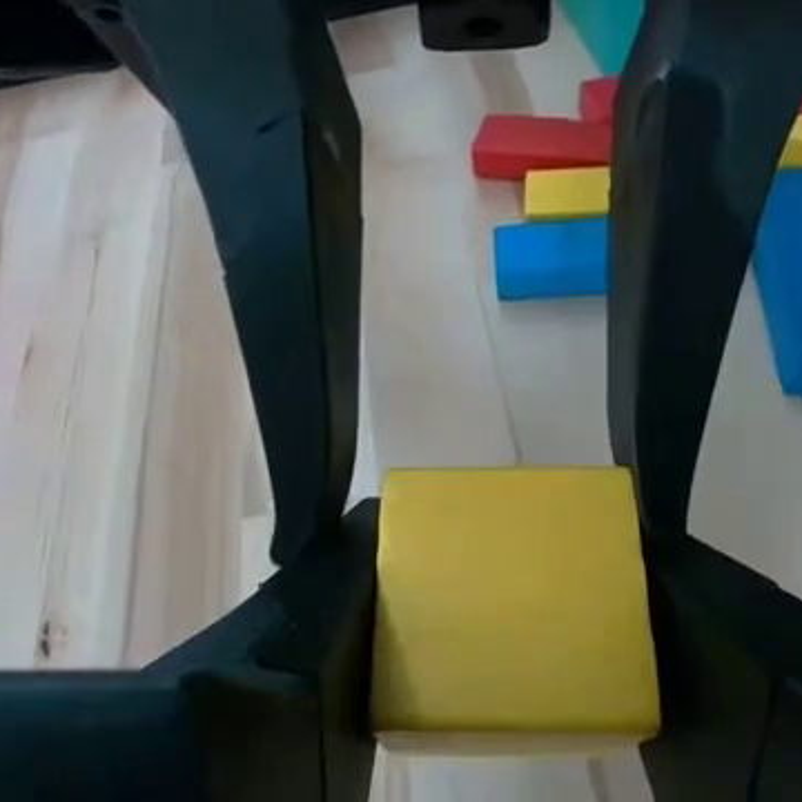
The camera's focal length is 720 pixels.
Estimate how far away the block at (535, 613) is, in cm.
7.6
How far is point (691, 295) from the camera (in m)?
0.08
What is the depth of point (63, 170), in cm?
34.9
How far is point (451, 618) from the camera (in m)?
0.08
